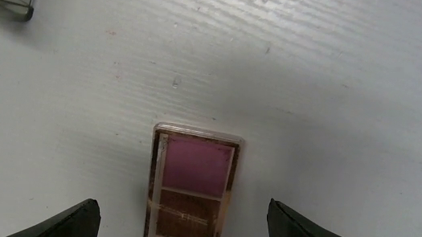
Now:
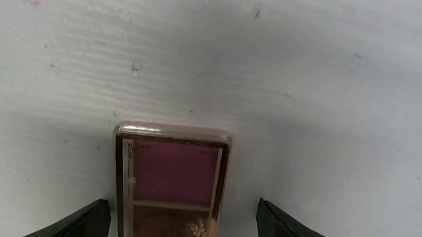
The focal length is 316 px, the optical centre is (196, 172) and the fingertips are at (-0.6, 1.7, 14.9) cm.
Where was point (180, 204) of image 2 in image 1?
[198, 192]
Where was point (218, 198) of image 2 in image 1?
[228, 190]
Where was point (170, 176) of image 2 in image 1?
[193, 167]
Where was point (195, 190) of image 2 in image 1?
[211, 181]
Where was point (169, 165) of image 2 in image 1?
[192, 158]
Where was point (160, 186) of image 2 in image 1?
[184, 175]
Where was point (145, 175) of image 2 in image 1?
[173, 165]
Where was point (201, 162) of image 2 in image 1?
[217, 158]
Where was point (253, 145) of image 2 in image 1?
[261, 150]
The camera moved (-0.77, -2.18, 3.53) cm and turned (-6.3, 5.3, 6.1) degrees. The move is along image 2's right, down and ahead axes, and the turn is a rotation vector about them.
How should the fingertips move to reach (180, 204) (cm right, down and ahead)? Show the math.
In image 1: (198, 192)
Lens distortion: small
Without the rotation = (198, 192) rotated by (6.3, -5.3, -6.1) degrees = (169, 159)
Parallax in y = 159 − 204 = -45 px
Pixels from centre = 159 − 172 = -13 px
Depth = (focal length × move down − pixels from centre × move ahead) ÷ parallax = (316 × (-2.18) − (-13) × 3.53) ÷ (-45) = (-688.88 − (-45.89)) ÷ (-45) = -642.99 ÷ (-45) = 14.3 cm
Right of the camera = (x − centre x) × depth ÷ focal length = (180 − 196) × 14.3 ÷ 316 = -0.7 cm
Down from the camera = (y − centre y) × depth ÷ focal length = (204 − 172) × 14.3 ÷ 316 = 1.4 cm
Offset = (right, down, depth) − fingertips = (-0.7, 1.4, 14.3) − (-0.6, 1.7, 14.9) = (-0.1, -0.3, -0.6) cm
Would closing now pinch that exact spot? yes
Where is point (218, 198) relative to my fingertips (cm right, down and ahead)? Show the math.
In image 1: (228, 190)
Lens distortion: small
Without the rotation = (228, 190) rotated by (6.3, -5.3, -6.1) degrees = (199, 153)
Parallax in y = 153 − 198 = -45 px
Pixels from centre = 153 − 172 = -19 px
Depth = (focal length × move down − pixels from centre × move ahead) ÷ parallax = (316 × (-2.18) − (-19) × 3.53) ÷ (-45) = (-688.88 − (-67.07)) ÷ (-45) = -621.81 ÷ (-45) = 13.8 cm
Right of the camera = (x − centre x) × depth ÷ focal length = (218 − 196) × 13.8 ÷ 316 = 1.0 cm
Down from the camera = (y − centre y) × depth ÷ focal length = (198 − 172) × 13.8 ÷ 316 = 1.1 cm
Offset = (right, down, depth) − fingertips = (1.0, 1.1, 13.8) − (-0.6, 1.7, 14.9) = (1.6, -0.6, -1.1) cm
Would closing now pinch that exact spot? maybe
